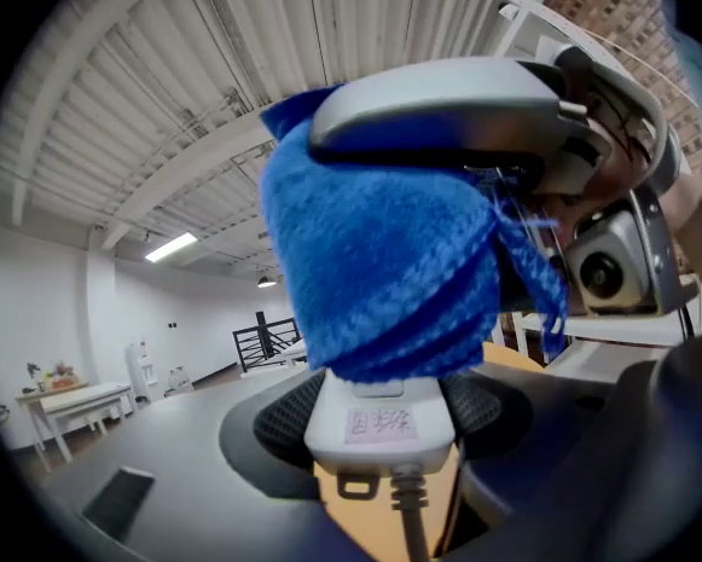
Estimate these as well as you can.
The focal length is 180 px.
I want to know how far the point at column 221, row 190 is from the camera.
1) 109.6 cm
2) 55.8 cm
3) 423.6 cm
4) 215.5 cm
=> 4)
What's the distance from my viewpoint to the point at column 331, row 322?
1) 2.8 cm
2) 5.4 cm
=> 2)
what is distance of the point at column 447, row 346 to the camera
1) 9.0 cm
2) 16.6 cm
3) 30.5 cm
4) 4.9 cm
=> 4)
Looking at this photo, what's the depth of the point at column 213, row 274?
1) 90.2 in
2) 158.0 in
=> 2)
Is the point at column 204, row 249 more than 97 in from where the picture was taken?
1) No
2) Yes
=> 2)
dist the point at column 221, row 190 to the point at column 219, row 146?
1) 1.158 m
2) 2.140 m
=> 1)
